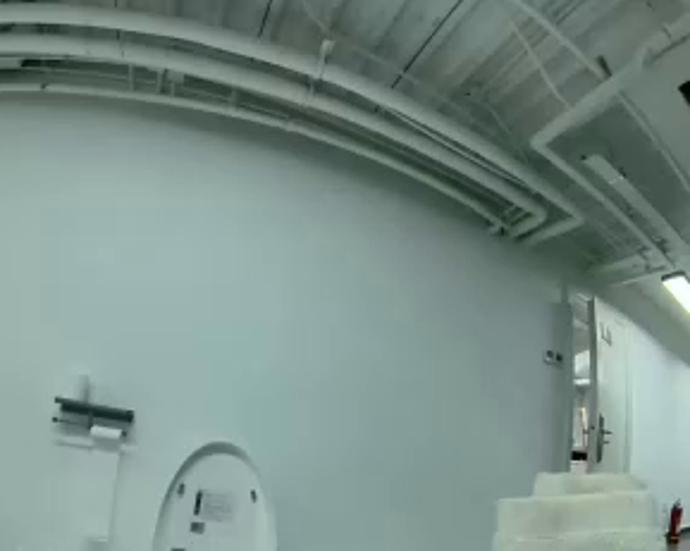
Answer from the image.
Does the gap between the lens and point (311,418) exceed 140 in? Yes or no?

No.

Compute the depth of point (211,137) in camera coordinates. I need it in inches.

Roughly 70.2 in from the viewpoint.

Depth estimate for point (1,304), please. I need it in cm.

The camera is 108.7 cm from point (1,304).

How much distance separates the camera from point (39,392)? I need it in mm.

Around 1026 mm.

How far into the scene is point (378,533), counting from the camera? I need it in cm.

That's 134.1 cm.

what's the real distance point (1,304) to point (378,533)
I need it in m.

It's about 1.908 m.

